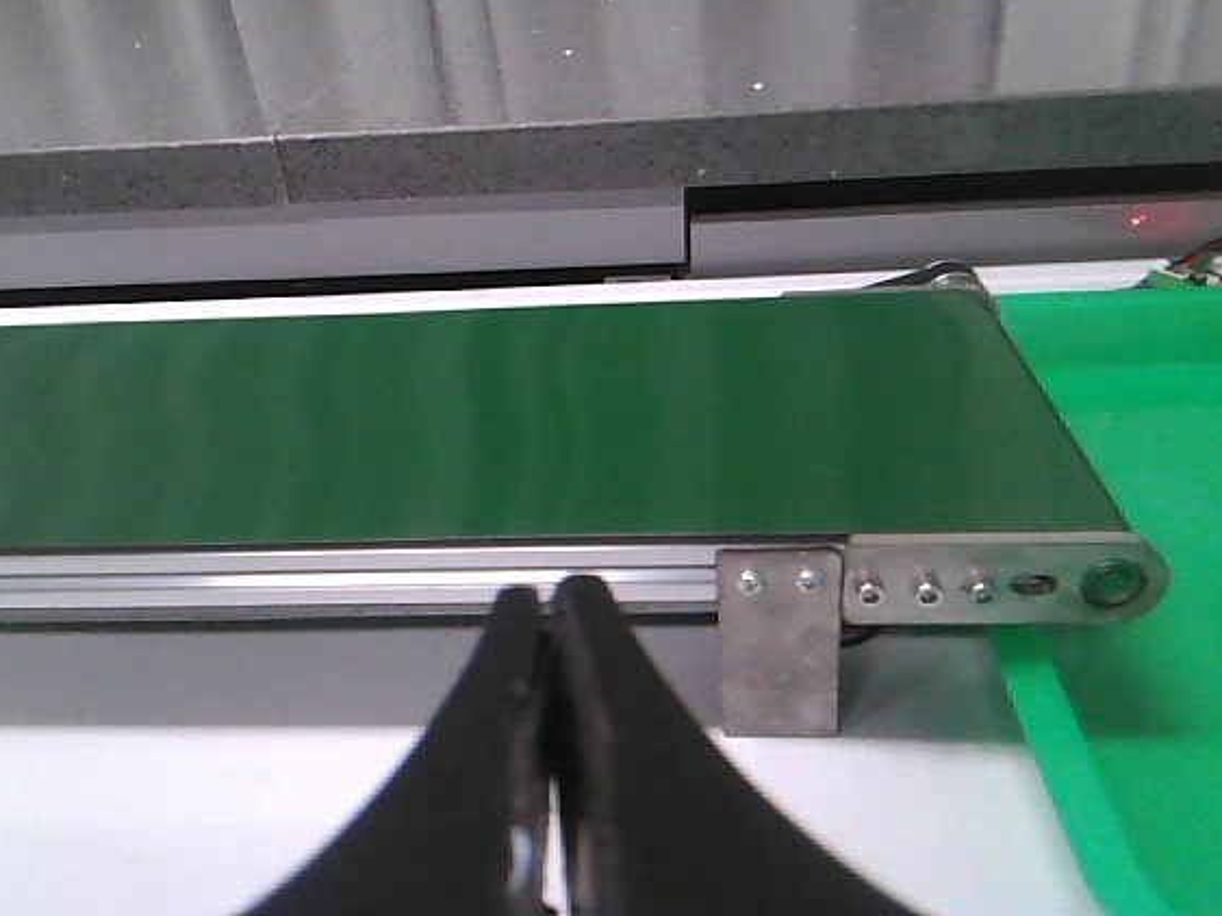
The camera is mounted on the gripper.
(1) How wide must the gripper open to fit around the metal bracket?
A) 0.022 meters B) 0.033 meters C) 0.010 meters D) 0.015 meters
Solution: B
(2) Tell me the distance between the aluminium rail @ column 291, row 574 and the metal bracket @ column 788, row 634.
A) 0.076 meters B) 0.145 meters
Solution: B
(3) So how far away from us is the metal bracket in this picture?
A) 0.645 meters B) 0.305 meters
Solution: B
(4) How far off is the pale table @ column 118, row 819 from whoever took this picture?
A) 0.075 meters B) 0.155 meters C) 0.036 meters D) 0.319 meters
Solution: D
